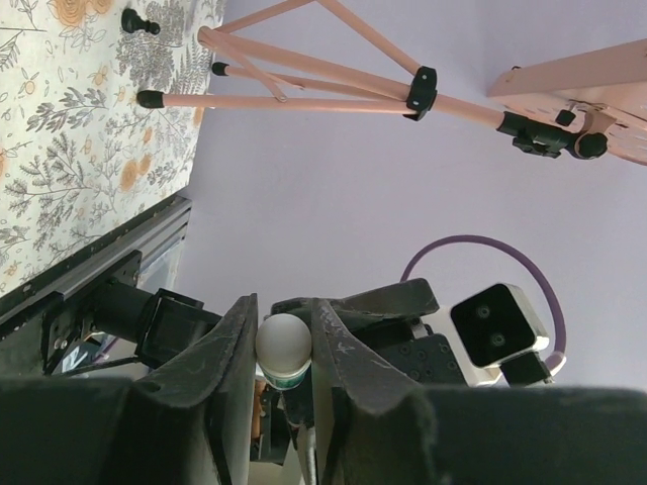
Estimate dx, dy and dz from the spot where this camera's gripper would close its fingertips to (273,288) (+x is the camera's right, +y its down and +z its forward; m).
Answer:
(-0.084, 0.069, 0.692)

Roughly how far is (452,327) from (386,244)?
0.522 metres

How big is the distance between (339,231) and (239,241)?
7.44 inches

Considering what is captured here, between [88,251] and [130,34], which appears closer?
[130,34]

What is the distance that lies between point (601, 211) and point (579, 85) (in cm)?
37.2

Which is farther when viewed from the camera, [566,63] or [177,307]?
[566,63]

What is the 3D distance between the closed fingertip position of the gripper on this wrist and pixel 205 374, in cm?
7.3

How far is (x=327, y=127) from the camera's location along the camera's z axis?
0.735 meters

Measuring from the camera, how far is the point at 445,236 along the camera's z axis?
2.572 feet

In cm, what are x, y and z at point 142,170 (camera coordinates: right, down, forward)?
(-22.8, -9.1, 52.9)

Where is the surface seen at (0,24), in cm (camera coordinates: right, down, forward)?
(-20.0, -13.5, 25.3)

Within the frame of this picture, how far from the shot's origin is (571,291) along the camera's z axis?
0.803m

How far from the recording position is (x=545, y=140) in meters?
0.527

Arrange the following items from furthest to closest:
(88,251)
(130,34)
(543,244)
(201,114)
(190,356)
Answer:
(543,244), (201,114), (88,251), (130,34), (190,356)

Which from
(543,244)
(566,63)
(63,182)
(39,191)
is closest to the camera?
(39,191)

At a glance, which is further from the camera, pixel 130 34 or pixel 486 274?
pixel 486 274

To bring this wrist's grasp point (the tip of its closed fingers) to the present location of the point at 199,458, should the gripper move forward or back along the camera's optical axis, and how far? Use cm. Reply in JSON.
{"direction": "back", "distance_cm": 9.6}

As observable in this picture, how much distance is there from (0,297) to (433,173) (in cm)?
63.3

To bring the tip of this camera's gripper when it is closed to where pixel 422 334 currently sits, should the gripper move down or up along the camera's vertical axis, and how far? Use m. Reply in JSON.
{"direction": "down", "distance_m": 0.035}

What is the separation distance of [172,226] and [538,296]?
65.7 cm

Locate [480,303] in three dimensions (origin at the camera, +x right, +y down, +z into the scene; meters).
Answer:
(0.096, 0.038, 0.277)

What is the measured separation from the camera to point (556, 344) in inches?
33.14

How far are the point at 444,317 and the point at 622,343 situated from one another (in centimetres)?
73.7

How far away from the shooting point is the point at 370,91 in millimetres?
521

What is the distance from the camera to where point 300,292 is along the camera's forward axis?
33.02 inches

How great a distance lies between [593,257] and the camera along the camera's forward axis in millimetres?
781

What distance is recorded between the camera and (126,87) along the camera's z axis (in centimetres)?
42.9
